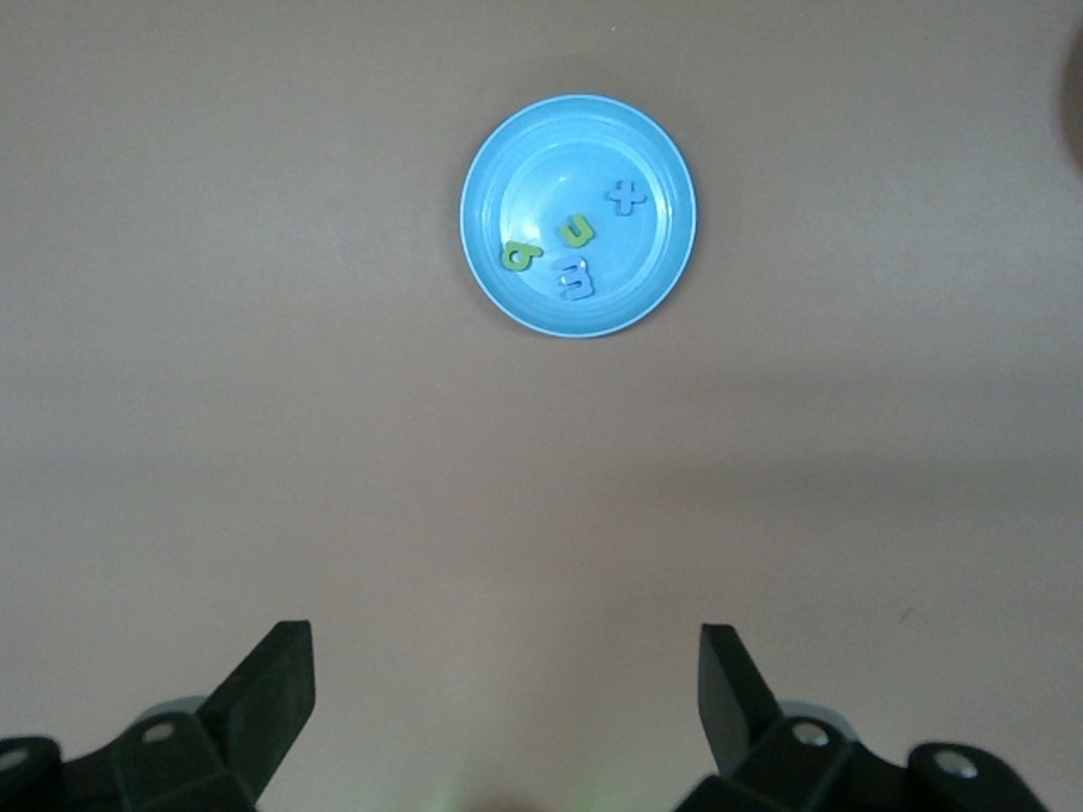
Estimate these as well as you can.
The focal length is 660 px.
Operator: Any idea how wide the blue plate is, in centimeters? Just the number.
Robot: 19.9
